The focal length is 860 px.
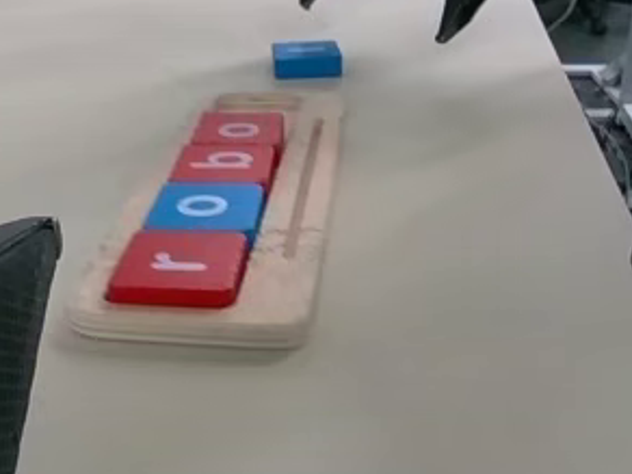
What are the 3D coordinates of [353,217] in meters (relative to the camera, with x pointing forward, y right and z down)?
(0.255, 0.011, -0.006)

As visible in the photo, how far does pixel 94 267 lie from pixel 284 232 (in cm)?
5.1

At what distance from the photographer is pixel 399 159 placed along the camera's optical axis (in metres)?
0.294

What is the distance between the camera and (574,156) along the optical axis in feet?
0.969

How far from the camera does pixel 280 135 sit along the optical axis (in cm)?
29.1

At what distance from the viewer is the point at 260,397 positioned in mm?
181

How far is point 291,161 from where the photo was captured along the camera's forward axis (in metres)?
0.278

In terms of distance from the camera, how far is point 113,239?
0.230 metres

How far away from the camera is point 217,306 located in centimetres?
20.0

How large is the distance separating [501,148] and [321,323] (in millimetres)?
126

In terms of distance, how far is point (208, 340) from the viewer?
19.6 centimetres

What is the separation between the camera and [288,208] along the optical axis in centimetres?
24.5

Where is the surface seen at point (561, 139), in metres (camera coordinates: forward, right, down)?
(0.308, 0.088, -0.035)

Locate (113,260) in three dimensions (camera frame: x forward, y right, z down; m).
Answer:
(0.218, -0.052, 0.006)
